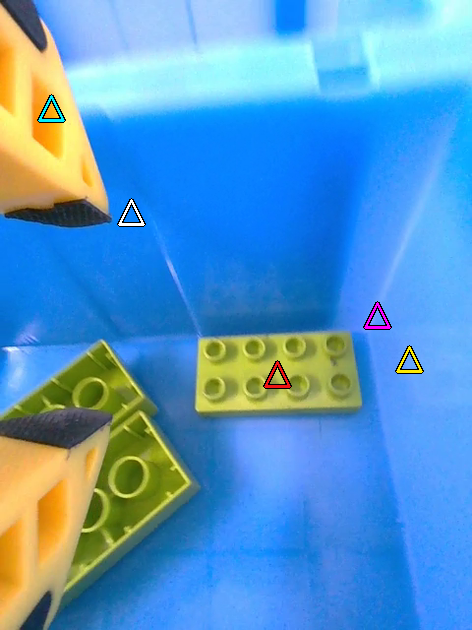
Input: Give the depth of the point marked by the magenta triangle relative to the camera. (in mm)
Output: 149 mm
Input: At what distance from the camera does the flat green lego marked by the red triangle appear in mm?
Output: 153 mm
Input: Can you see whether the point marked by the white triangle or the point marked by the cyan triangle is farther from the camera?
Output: the point marked by the white triangle
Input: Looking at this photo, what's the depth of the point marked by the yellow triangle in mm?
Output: 124 mm
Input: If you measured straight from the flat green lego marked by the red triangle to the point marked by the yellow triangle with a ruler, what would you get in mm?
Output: 50 mm
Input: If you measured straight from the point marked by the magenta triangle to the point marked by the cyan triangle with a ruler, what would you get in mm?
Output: 125 mm
